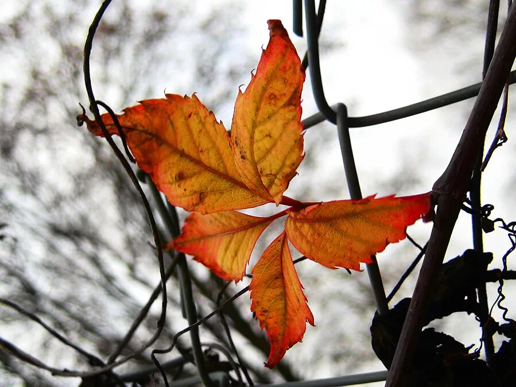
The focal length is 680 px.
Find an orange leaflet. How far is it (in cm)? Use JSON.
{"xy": [184, 153], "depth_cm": 17.2}
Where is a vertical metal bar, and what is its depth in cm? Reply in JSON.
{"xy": [357, 196], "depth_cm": 20.2}
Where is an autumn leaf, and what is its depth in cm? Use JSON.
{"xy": [252, 184], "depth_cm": 16.9}
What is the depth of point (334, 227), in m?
0.163
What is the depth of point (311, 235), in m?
0.167
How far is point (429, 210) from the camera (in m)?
0.149
